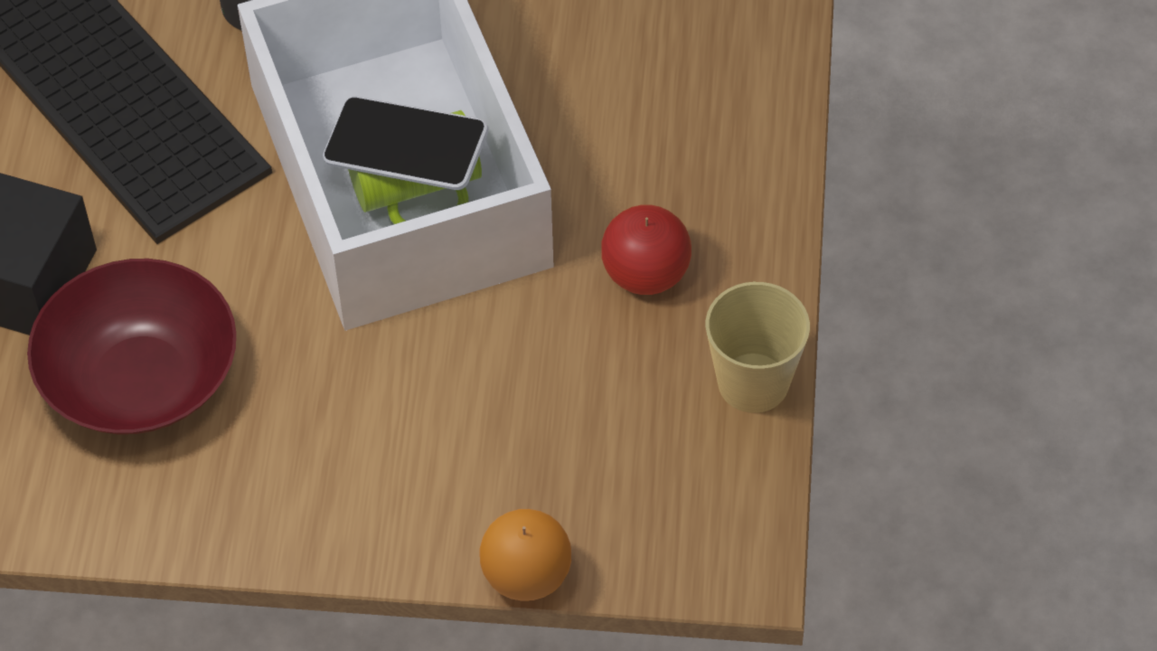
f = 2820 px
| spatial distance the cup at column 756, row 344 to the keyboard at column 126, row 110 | 0.64 meters |
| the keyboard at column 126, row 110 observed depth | 2.66 meters |
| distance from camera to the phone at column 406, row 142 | 2.52 meters |
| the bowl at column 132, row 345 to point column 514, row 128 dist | 0.39 meters |
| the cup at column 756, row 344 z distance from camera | 2.51 meters |
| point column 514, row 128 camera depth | 2.51 meters |
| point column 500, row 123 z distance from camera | 2.55 meters |
